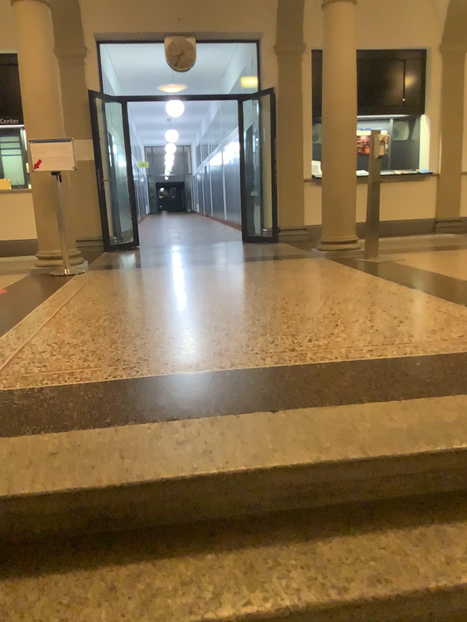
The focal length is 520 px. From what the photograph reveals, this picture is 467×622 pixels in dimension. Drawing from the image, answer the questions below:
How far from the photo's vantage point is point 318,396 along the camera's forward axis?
184cm

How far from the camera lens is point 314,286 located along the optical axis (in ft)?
12.9

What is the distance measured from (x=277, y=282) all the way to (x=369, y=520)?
2.92 metres

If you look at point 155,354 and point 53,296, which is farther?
point 53,296

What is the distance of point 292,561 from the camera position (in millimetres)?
1233

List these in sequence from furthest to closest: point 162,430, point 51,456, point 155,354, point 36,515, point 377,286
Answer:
point 377,286, point 155,354, point 162,430, point 51,456, point 36,515

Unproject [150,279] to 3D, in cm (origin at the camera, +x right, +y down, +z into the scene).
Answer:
(-72, -22, 455)

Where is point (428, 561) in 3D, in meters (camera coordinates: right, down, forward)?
(0.46, 0.61, 1.22)

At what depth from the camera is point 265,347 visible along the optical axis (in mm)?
2447

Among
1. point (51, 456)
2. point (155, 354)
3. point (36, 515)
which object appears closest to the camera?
point (36, 515)

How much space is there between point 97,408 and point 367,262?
3.71 metres

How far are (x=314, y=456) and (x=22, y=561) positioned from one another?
791 millimetres

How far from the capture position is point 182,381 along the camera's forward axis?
2.04 m

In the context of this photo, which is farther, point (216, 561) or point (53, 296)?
point (53, 296)

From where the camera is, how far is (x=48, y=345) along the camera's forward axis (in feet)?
8.72

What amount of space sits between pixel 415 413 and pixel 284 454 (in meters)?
0.50

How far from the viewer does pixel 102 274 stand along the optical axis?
498 cm

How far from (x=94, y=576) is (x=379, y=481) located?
80 cm

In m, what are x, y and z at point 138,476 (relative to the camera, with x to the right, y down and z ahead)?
(-0.25, 0.46, 1.36)

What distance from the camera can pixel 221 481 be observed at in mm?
1393

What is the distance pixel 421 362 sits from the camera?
2.14 m

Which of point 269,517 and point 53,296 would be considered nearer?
point 269,517

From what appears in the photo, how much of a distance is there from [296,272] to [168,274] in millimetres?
1177
